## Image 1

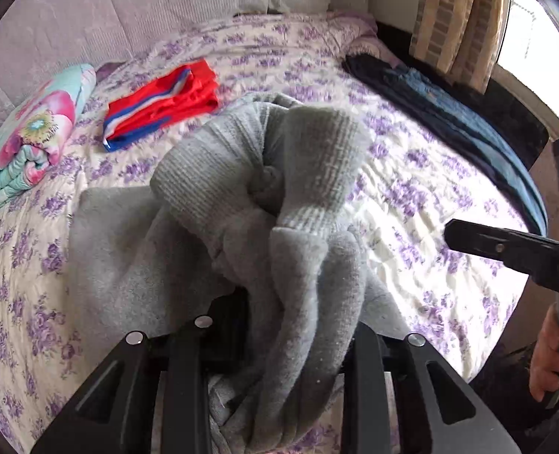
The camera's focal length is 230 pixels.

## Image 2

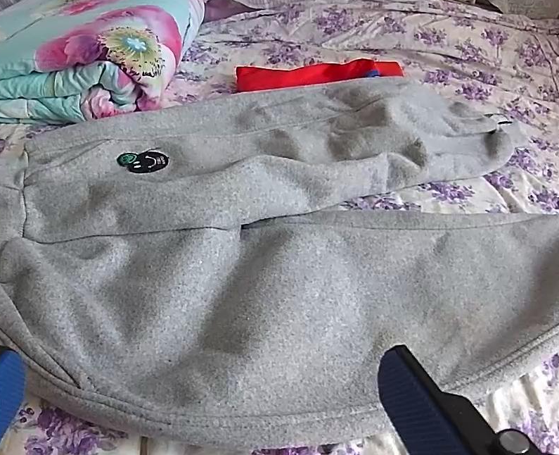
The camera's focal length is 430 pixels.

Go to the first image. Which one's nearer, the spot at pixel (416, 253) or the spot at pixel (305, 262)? The spot at pixel (305, 262).
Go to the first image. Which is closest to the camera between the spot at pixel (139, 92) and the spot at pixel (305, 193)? The spot at pixel (305, 193).
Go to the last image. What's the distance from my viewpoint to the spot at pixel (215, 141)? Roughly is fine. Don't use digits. Four hundred forty-five millimetres.
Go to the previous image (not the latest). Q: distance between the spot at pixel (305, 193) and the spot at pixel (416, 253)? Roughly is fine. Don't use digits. Two hundred one millimetres.
